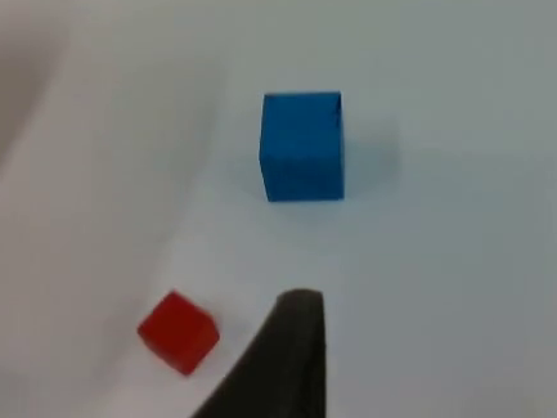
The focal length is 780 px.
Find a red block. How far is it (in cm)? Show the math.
Location: (180, 333)
Edge pixels: (153, 310), (206, 353)
Size in pixels = √((206 - 153)² + (353 - 310)²) = 68 px
Real size ≈ 3.7 cm
Depth = focal length · real size / size in pixels = 780 · 3.7 / 68 = 42.4 cm
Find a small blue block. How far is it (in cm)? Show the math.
Location: (302, 142)
Edge pixels: (299, 92), (302, 199)
Size in pixels = √((302 - 299)² + (199 - 92)²) = 107 px
Real size ≈ 6.8 cm
Depth = focal length · real size / size in pixels = 780 · 6.8 / 107 = 49.6 cm
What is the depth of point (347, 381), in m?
0.430
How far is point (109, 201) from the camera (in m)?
0.507
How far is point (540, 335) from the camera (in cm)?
44.3
